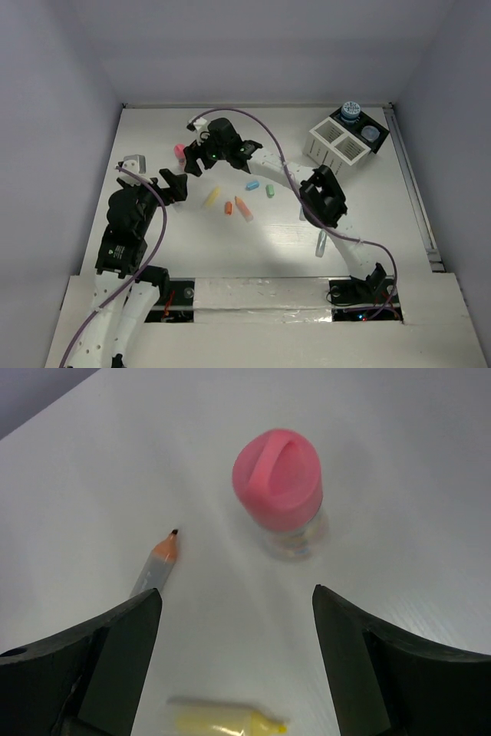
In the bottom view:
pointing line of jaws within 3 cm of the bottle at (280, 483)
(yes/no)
No.
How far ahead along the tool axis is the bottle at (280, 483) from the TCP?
Roughly 24 mm.
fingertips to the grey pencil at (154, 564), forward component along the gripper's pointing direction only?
Roughly 84 mm.
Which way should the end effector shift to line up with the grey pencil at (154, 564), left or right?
Left.
